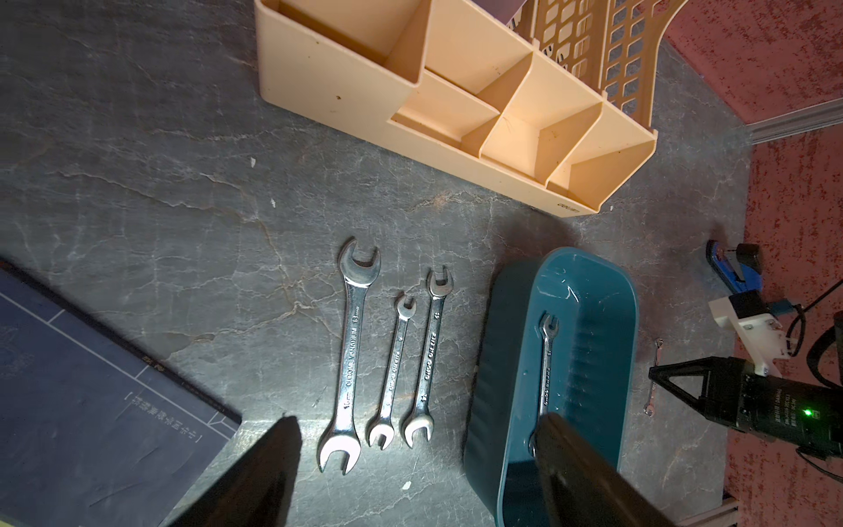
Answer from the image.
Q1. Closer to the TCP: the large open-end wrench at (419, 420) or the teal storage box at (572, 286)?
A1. large open-end wrench

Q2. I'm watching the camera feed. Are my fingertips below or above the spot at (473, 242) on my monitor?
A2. below

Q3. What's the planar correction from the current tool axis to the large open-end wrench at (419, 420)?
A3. right by 0.1 inches, then down by 5.9 inches

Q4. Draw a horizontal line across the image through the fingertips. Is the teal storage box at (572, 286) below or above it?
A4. above

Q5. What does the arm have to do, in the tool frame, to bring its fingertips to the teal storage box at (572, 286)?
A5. right by 7.3 inches, then down by 3.9 inches, then forward by 9.6 inches

